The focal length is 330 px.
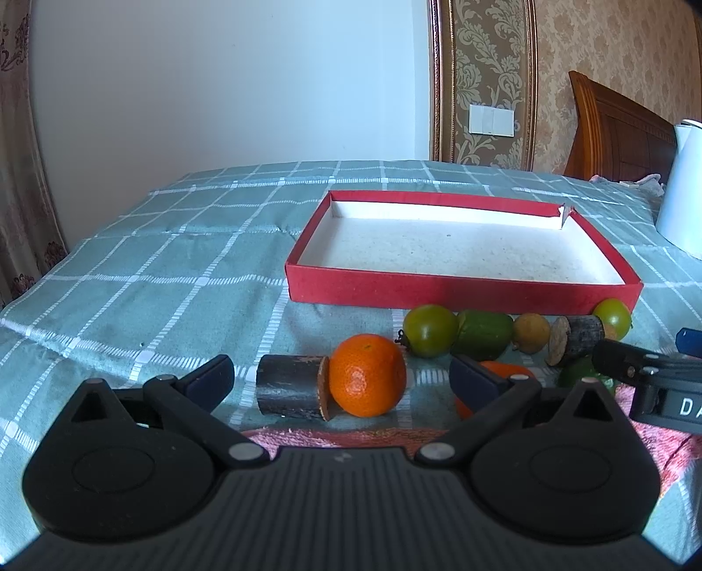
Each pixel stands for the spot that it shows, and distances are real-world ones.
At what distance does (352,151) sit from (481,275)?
75.1cm

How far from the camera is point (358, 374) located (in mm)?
150

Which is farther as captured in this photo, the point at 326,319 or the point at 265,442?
the point at 326,319

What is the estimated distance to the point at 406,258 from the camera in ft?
1.014

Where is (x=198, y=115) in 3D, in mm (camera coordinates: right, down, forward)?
(-413, -463, 790)

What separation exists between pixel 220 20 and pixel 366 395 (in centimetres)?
98.6

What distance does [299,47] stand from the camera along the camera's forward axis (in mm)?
742

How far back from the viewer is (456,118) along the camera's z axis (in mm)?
831

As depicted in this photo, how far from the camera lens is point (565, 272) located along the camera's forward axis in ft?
0.922

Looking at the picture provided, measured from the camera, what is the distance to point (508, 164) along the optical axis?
3.068ft

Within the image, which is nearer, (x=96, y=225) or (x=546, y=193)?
(x=546, y=193)

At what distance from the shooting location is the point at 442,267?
295 millimetres

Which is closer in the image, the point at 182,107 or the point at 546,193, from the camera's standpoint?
the point at 546,193

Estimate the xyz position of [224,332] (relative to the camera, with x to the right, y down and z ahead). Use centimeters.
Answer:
(-8.7, 4.1, 22.9)

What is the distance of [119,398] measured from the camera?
80 mm

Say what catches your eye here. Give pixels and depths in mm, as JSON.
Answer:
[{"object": "orange", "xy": [367, 375], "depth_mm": 150}, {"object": "dark bark-covered stub", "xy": [292, 392], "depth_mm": 150}]

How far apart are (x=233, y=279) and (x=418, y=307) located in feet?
0.578

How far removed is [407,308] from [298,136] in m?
0.790
